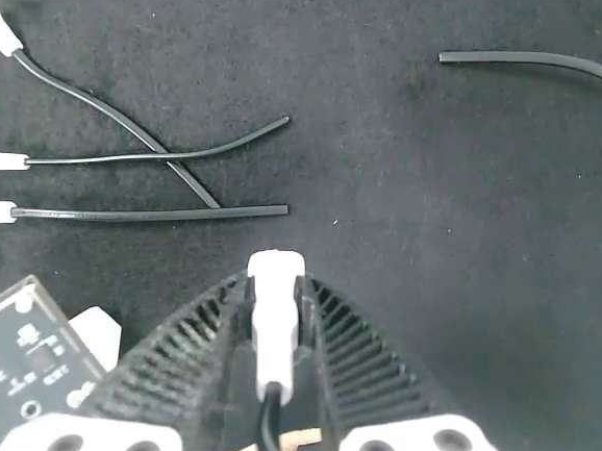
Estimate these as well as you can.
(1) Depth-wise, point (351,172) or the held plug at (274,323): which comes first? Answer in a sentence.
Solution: When point (351,172) and the held plug at (274,323) are compared by distance to the camera, the closer is the held plug at (274,323).
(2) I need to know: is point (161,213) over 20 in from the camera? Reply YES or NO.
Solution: NO
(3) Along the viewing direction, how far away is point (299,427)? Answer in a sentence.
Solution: From the lens, point (299,427) is about 0.239 m away.
